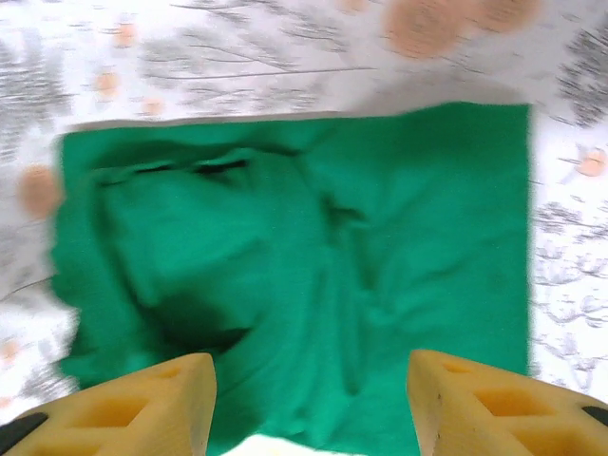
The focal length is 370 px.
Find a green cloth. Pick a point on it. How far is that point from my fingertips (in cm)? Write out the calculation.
Where the fingertips would meet: at (311, 369), depth ≈ 9.3 cm
Green cloth: at (302, 251), depth ≈ 19.1 cm
Forward = object depth − fingertip depth = 19.1 − 9.3 = 9.8 cm
Right of the fingertips ≈ -0.3 cm
Down from the fingertips ≈ -2.4 cm
Total distance = √(forward² + right² + down²) = √(9.8² + (-0.3)² + (-2.4)²) = 10.1 cm
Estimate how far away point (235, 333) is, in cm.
21.1
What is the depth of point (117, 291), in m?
0.204
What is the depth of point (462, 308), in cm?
19.2
